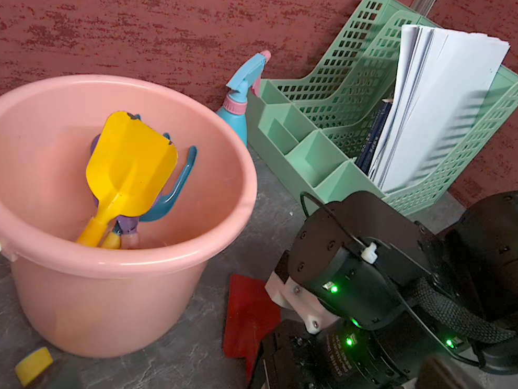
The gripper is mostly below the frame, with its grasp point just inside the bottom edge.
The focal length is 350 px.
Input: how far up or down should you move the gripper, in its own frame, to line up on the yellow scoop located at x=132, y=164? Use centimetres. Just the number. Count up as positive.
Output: -5.4
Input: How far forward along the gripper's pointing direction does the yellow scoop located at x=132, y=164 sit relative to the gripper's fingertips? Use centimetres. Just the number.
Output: 23.8
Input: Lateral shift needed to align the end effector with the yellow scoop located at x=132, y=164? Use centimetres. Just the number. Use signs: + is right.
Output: -10.9
